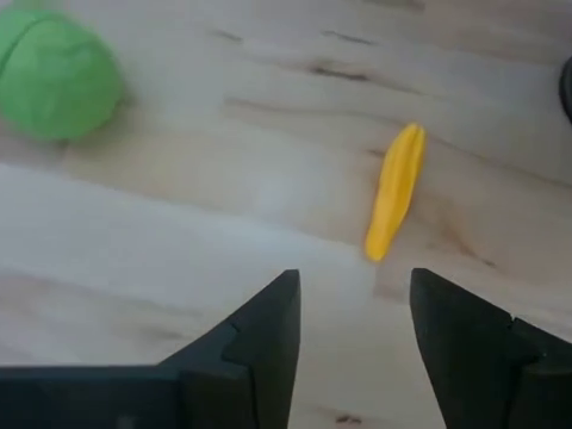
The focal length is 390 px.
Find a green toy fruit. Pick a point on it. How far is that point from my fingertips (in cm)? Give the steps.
Where the fingertips would meet: at (357, 283), depth ≈ 10.9 cm
Green toy fruit: at (44, 76), depth ≈ 14.2 cm
Forward = object depth - fingertip depth = 14.2 - 10.9 = 3.3 cm
Right of the fingertips ≈ -11.2 cm
Down from the fingertips ≈ -7.1 cm
Straight-line distance = √(forward² + right² + down²) = √(3.3² + (-11.2)² + (-7.1)²) = 13.7 cm
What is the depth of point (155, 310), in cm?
16.5
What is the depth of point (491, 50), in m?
0.200
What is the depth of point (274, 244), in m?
0.174
